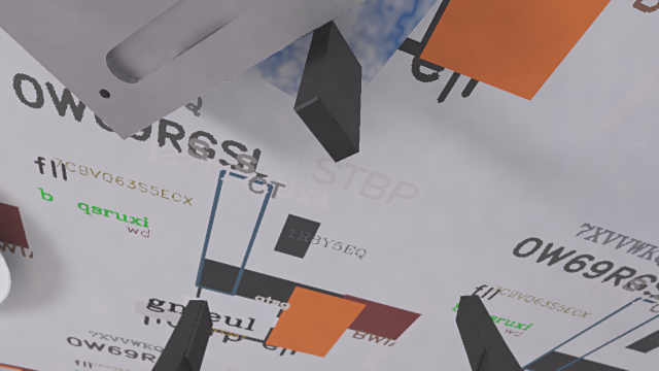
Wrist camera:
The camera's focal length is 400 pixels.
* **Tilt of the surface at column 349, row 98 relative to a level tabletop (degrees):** 90
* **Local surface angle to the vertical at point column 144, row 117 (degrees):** 90
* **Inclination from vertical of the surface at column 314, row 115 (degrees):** 90
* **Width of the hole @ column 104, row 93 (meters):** 0.004
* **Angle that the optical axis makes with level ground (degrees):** 48
